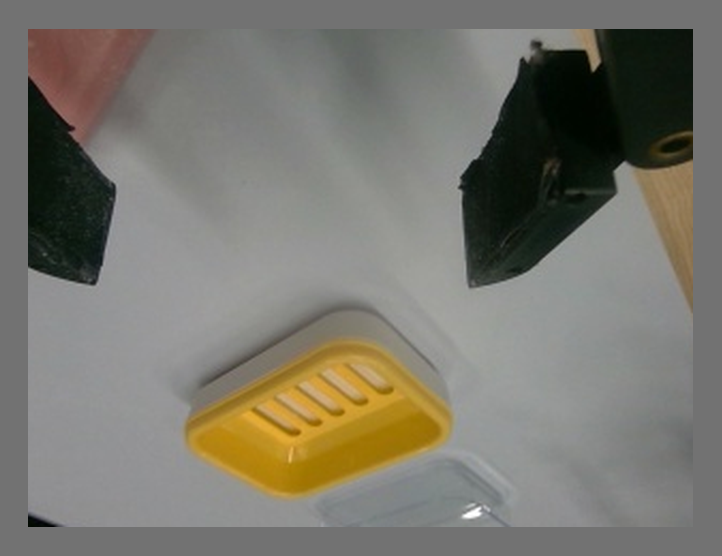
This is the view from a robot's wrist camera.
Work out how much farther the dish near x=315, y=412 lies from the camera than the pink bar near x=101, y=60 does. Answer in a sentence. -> It's 11.5cm deeper.
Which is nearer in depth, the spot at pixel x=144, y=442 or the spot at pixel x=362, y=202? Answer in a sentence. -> The spot at pixel x=362, y=202 is the nearer one.
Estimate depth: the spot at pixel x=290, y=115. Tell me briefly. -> 17.1cm, roughly.
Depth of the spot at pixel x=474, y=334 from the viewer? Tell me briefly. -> Depth: 24.6cm.
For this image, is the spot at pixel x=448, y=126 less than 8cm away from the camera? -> no
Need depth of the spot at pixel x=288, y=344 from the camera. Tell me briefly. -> Around 22.8cm.
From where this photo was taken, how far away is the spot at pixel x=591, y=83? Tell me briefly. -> Roughly 6.6cm.
